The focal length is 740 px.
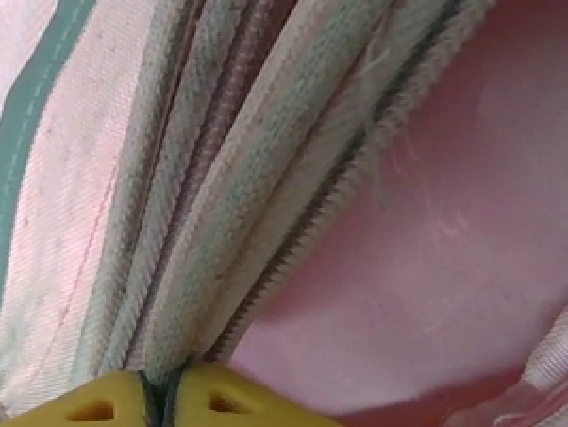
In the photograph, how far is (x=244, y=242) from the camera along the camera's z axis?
0.289 feet

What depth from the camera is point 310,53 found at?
77mm

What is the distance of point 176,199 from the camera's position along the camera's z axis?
92mm

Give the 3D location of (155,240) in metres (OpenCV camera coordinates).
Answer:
(-0.016, 0.003, 0.092)

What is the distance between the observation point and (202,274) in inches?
3.45

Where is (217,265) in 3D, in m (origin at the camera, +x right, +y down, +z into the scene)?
(-0.008, 0.006, 0.088)

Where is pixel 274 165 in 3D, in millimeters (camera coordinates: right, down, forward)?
(-1, -5, 83)

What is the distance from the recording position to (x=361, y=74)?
8.0 cm

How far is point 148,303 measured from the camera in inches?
3.68

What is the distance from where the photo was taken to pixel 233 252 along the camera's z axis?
0.288 feet

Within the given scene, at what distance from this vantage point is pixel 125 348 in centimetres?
9.7

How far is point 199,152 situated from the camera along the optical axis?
0.295 feet
